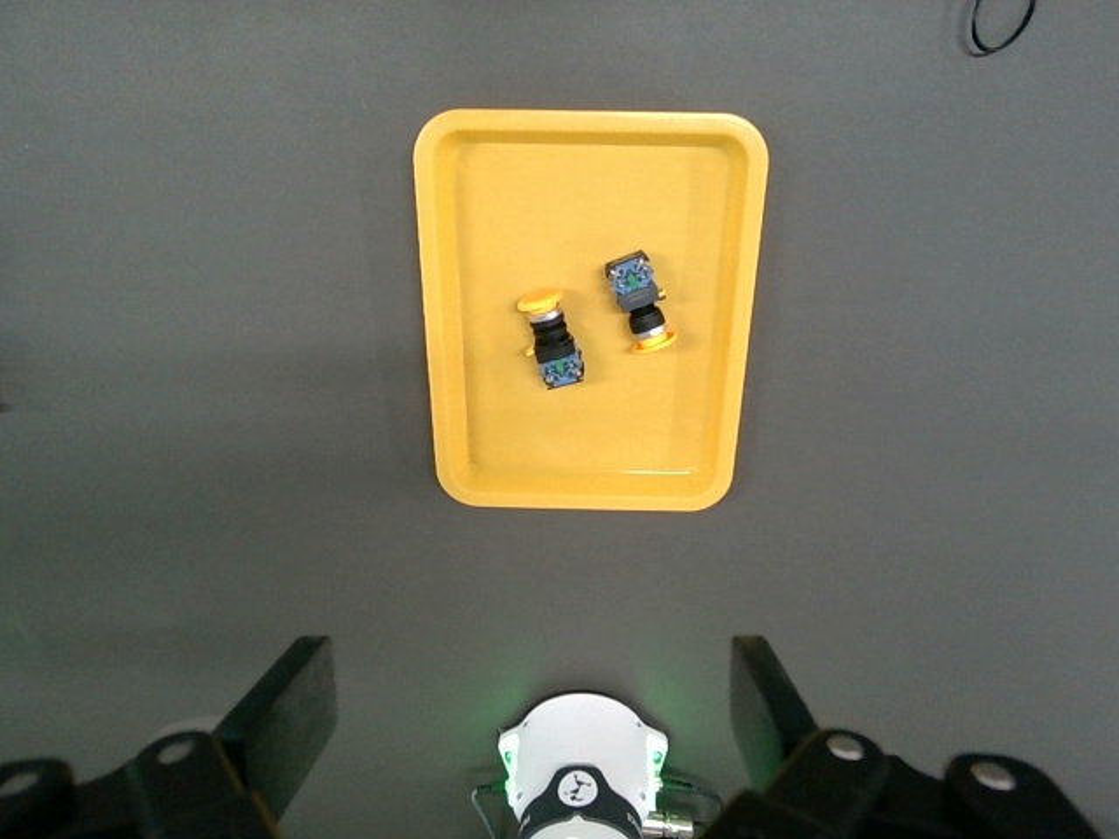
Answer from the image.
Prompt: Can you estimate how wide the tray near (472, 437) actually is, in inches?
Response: approx. 10.6 in

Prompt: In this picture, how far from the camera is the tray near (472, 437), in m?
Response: approx. 0.628 m

